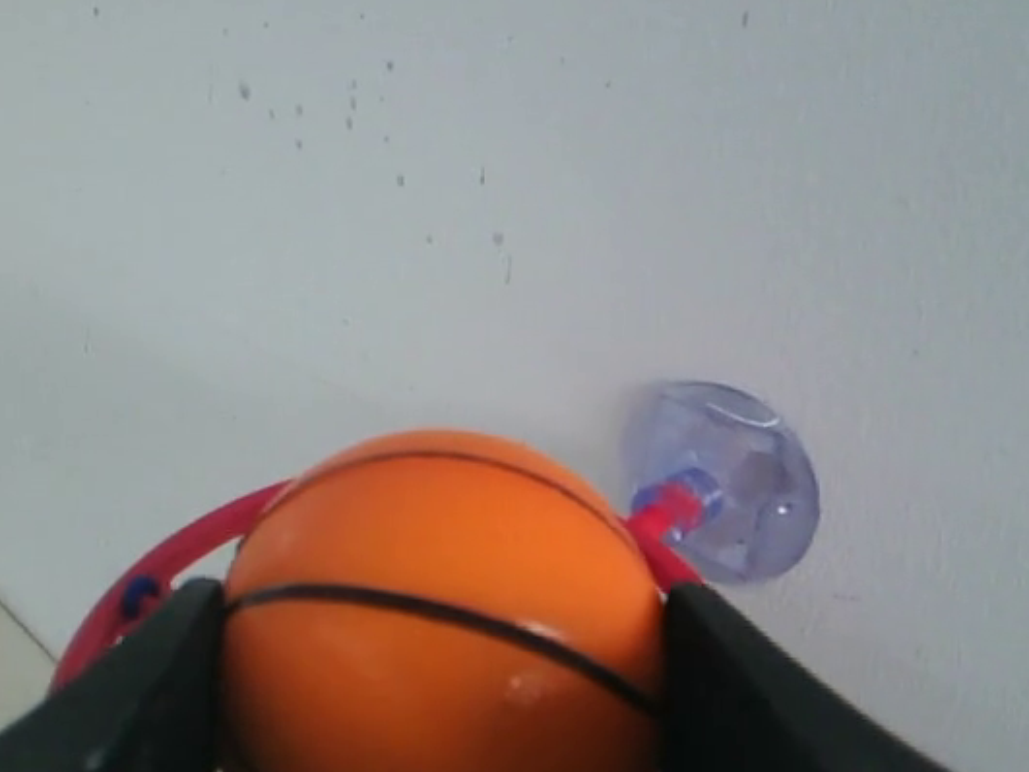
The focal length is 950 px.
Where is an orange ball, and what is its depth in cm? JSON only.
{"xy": [442, 666], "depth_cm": 9.4}
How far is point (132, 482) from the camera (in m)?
0.367
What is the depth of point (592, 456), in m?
0.213
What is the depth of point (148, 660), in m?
0.094
